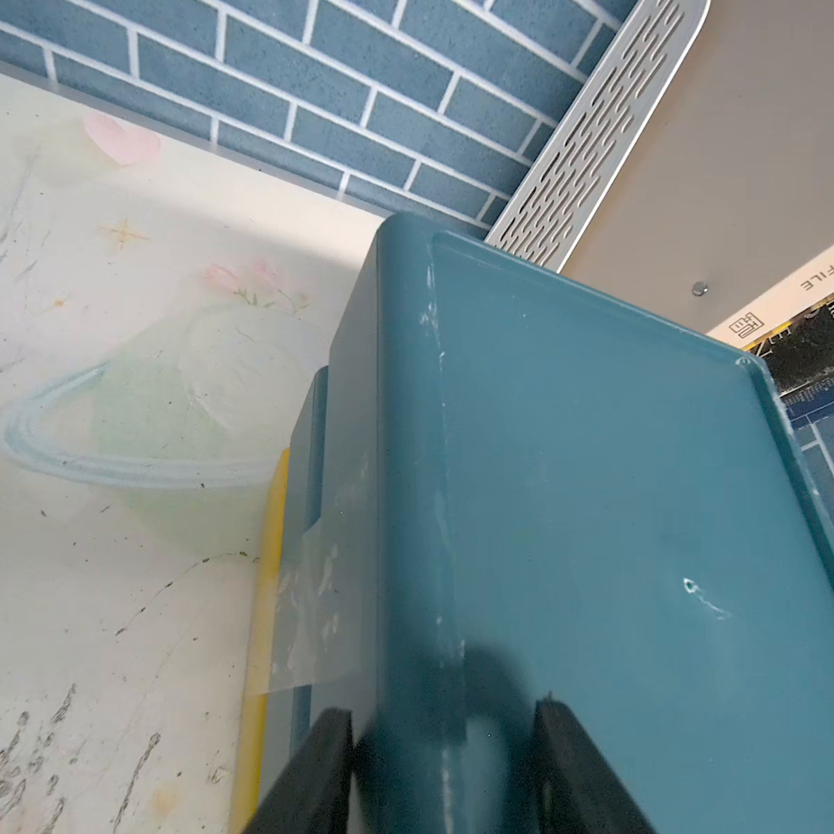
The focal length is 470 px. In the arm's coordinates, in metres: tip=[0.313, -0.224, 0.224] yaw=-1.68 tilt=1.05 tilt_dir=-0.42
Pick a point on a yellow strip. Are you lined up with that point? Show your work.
Yellow strip: pixel (241, 766)
Going straight down, the gripper lands at: (442, 709)
Error right in the image ≈ -0.006 m
Error up in the image ≈ -0.022 m
Image right, in the arm's axes = (cos(yaw), sin(yaw)) = (cos(-1.68), sin(-1.68)) = (-0.109, -0.994)
Image up, in the arm's axes = (-sin(yaw), cos(yaw)) = (0.994, -0.109)
Move = error right × image right + error up × image up = -0.006 × (-0.109, -0.994) + (-0.022) × (0.994, -0.109) = (-0.021, 0.008) m
New position = tip + move = (0.313, -0.224) + (-0.021, 0.008) = (0.292, -0.216) m
Length of the move = √((-0.021)² + 0.008²) = 0.022 m
Lined up (within 0.02 m)? 0.022 ≥ 0.02, so no
